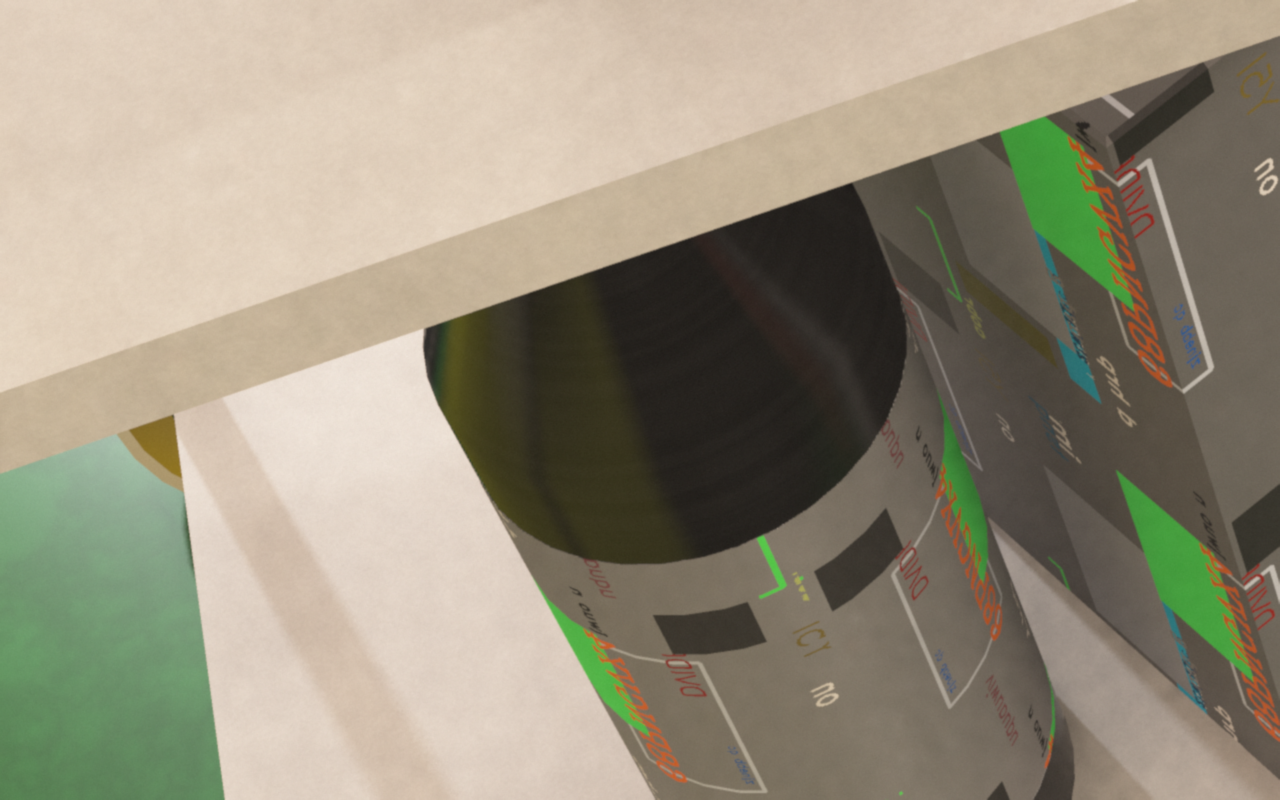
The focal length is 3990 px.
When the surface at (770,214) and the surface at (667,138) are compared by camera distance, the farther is the surface at (770,214).
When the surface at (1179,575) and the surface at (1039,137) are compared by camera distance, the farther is the surface at (1179,575).
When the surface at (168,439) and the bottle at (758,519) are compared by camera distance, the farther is the surface at (168,439).
